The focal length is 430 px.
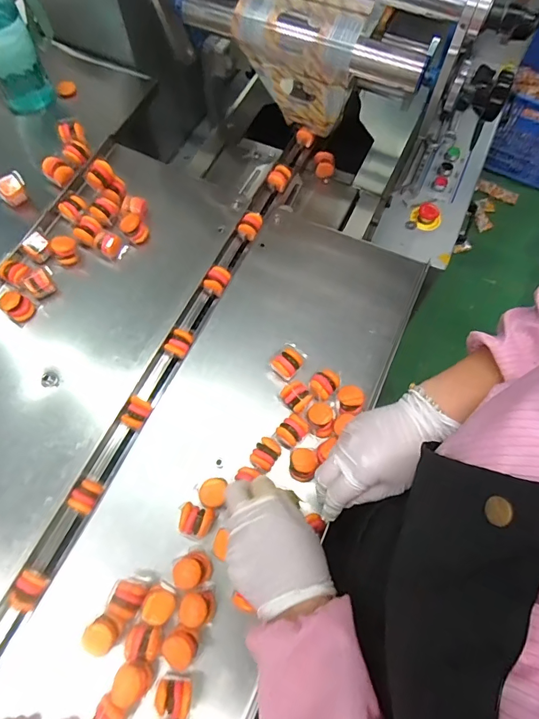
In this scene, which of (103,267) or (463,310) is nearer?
(103,267)

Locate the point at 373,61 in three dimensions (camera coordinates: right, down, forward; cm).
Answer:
(11.7, -33.4, 47.9)

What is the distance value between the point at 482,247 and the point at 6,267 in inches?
57.37

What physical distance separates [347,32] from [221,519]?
0.549 meters

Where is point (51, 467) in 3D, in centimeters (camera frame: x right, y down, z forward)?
(-24.1, 11.9, 47.3)

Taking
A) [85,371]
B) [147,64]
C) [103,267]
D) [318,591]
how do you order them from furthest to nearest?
[147,64] > [103,267] > [85,371] > [318,591]

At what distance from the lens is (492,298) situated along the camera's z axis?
139.6 centimetres

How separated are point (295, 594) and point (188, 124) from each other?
912 millimetres

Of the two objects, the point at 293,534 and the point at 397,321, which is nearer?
the point at 293,534

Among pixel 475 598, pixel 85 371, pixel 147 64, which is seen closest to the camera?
pixel 475 598

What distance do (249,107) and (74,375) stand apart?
575 millimetres

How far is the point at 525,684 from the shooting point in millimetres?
186

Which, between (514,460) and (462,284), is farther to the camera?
(462,284)

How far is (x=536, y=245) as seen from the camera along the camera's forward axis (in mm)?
1545

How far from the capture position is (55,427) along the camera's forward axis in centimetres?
48.9

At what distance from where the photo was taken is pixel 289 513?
375mm

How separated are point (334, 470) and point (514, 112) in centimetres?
161.3

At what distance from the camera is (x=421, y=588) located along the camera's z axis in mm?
258

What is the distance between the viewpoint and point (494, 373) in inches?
14.88

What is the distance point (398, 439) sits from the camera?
0.376 meters

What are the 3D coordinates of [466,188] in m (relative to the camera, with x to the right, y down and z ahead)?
(0.367, -0.320, 0.798)

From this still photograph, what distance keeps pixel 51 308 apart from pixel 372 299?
0.418 metres

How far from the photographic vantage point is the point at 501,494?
9.10 inches
